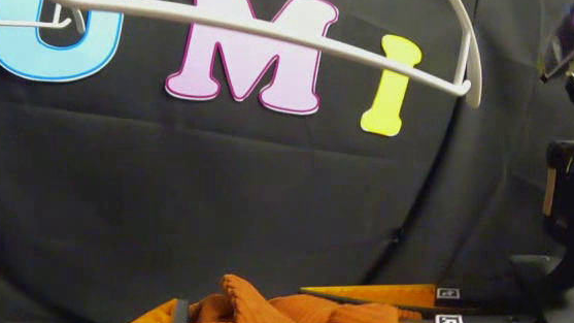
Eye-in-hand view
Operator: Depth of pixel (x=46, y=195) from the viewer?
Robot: 0.569 m
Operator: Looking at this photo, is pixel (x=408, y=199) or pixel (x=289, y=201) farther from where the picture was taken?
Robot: pixel (x=408, y=199)
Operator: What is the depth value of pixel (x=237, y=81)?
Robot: 0.652 m
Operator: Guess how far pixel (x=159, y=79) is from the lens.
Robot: 0.587 m
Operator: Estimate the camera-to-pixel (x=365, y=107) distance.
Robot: 0.811 m
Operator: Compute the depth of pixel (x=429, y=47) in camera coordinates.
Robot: 0.824 m
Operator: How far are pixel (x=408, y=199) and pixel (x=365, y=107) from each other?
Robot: 0.416 m
